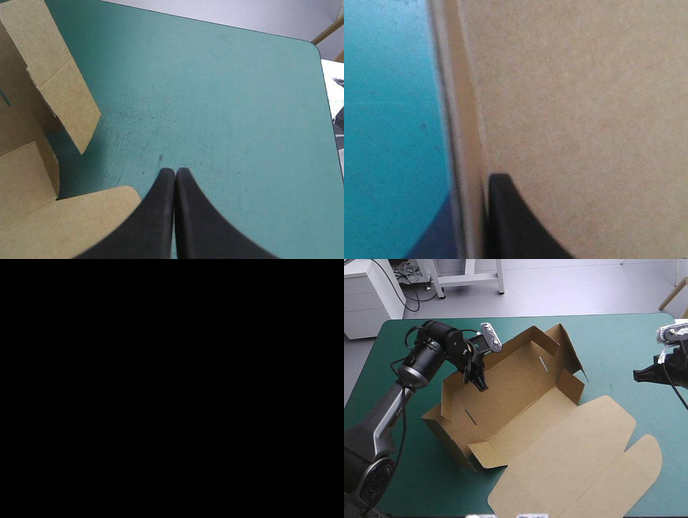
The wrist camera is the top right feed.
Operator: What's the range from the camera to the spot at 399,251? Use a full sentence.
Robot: The spot at 399,251 appears at a camera distance of 334 mm.
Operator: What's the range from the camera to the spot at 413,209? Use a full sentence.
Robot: The spot at 413,209 appears at a camera distance of 326 mm.
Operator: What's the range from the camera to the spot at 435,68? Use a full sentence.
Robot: The spot at 435,68 appears at a camera distance of 304 mm.
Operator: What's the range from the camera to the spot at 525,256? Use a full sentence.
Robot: The spot at 525,256 appears at a camera distance of 78 mm.
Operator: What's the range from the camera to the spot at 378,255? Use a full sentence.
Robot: The spot at 378,255 appears at a camera distance of 339 mm.
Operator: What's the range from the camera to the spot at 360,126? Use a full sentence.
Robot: The spot at 360,126 appears at a camera distance of 323 mm.
